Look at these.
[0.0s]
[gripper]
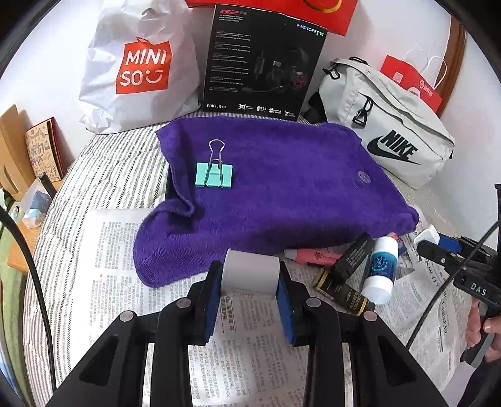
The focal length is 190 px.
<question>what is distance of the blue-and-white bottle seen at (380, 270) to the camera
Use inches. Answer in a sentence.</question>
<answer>As far as I can tell, the blue-and-white bottle seen at (380, 270) is 6.2 inches from the camera.</answer>
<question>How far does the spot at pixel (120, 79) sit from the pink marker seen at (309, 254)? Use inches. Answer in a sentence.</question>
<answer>The actual distance between the pink marker seen at (309, 254) and the spot at pixel (120, 79) is close to 13.9 inches.</answer>
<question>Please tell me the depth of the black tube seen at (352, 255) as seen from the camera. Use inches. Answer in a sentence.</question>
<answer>The camera depth at the black tube seen at (352, 255) is 6.8 inches.</answer>
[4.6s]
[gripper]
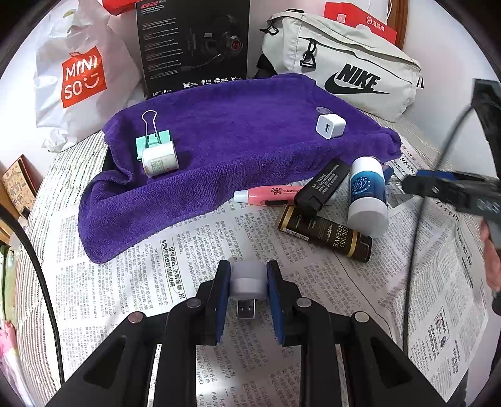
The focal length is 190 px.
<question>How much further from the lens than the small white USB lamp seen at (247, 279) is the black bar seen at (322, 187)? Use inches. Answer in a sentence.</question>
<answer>The front-to-back separation from the small white USB lamp seen at (247, 279) back to the black bar seen at (322, 187) is 1.6 inches.</answer>
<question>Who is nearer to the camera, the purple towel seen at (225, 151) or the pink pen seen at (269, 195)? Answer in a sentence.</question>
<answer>Of the purple towel seen at (225, 151) and the pink pen seen at (269, 195), the one in front from the camera's view is the pink pen.</answer>
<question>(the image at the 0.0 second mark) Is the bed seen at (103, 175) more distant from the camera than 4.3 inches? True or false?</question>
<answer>True</answer>
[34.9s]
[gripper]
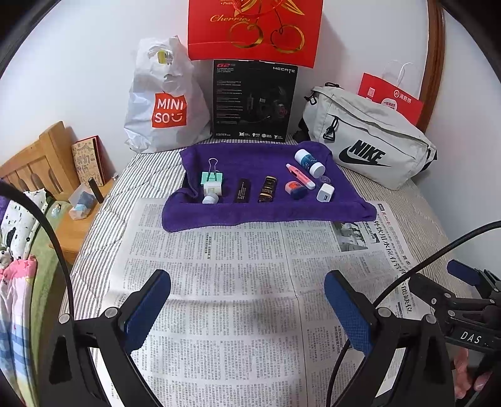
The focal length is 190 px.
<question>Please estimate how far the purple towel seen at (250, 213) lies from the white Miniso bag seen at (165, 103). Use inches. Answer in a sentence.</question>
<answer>The distance separating the purple towel seen at (250, 213) and the white Miniso bag seen at (165, 103) is roughly 12.8 inches.</answer>
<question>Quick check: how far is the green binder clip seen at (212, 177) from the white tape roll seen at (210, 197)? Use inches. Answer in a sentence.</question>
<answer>The straight-line distance between the green binder clip seen at (212, 177) and the white tape roll seen at (210, 197) is 2.6 inches.</answer>
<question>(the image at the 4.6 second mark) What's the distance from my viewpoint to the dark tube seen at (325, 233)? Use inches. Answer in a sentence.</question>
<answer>Relative to the camera, the dark tube seen at (325, 233) sits at a depth of 5.3 inches.</answer>
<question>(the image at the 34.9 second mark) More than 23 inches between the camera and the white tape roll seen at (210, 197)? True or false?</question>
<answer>False</answer>
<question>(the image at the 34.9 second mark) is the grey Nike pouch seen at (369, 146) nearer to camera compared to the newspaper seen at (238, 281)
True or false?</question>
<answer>False</answer>
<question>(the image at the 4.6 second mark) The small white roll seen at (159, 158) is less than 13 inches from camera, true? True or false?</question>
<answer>True</answer>
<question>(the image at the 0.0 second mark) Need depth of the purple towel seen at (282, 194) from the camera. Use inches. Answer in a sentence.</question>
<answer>The purple towel seen at (282, 194) sits 9.1 inches from the camera.</answer>
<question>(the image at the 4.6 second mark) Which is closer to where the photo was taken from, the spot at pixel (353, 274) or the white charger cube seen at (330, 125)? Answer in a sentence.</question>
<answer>Of the two, the spot at pixel (353, 274) and the white charger cube seen at (330, 125), the one nearest the camera is the spot at pixel (353, 274).</answer>
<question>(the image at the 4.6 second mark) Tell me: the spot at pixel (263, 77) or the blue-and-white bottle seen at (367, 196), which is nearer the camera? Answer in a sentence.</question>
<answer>Between the blue-and-white bottle seen at (367, 196) and the spot at pixel (263, 77), the nearer to the camera turns out to be the blue-and-white bottle seen at (367, 196).</answer>
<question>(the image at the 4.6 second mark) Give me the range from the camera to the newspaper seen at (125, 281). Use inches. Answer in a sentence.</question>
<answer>The camera sees the newspaper seen at (125, 281) at a depth of 4.6 inches.</answer>
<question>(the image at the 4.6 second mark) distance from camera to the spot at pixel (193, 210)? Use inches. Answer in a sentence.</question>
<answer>The depth of the spot at pixel (193, 210) is 5.7 inches.</answer>
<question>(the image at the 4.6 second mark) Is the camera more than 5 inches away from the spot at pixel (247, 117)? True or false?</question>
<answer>True</answer>
